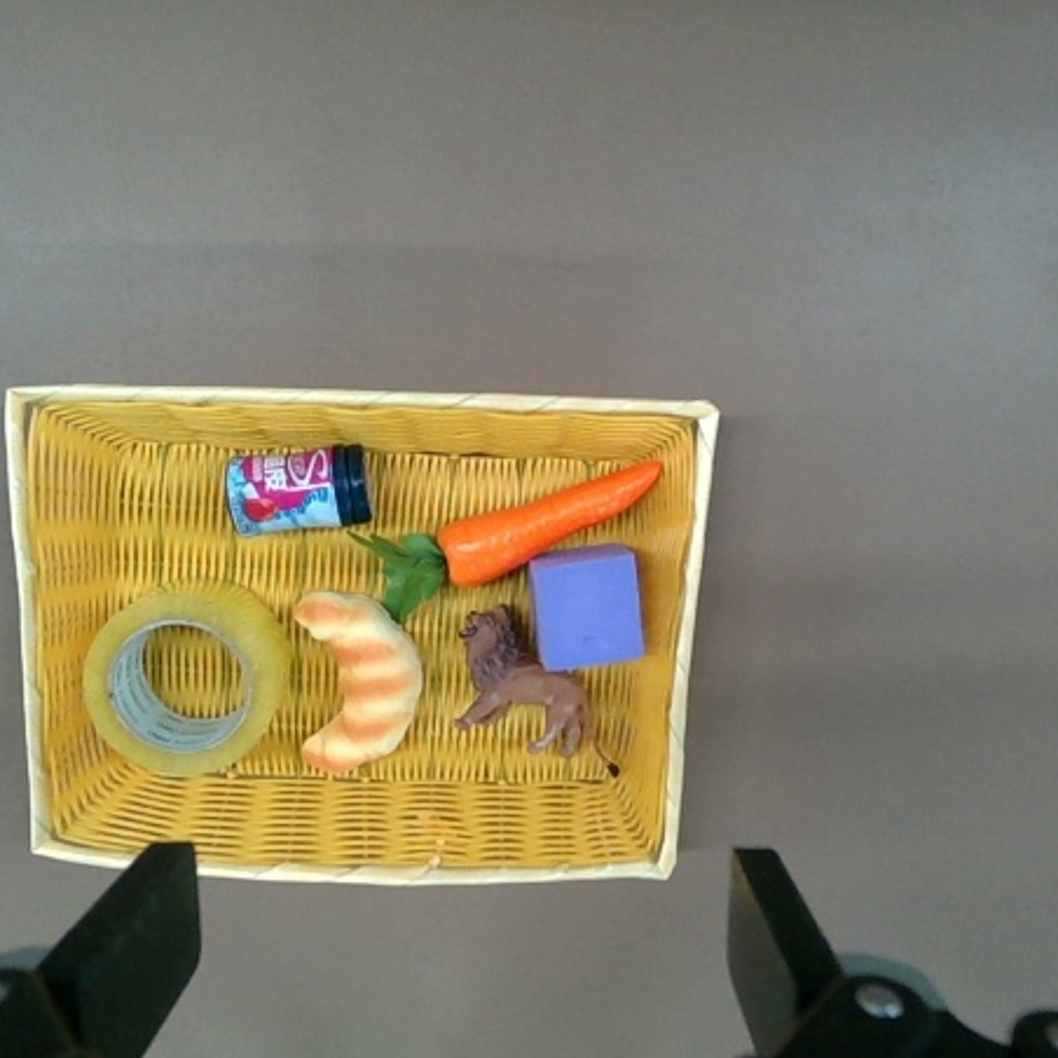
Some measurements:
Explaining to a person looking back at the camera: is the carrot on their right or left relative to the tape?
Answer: left
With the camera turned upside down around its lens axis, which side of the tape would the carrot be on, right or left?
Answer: left
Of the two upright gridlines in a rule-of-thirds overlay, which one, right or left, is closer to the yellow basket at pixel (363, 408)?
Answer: left
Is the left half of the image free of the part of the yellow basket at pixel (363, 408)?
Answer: no
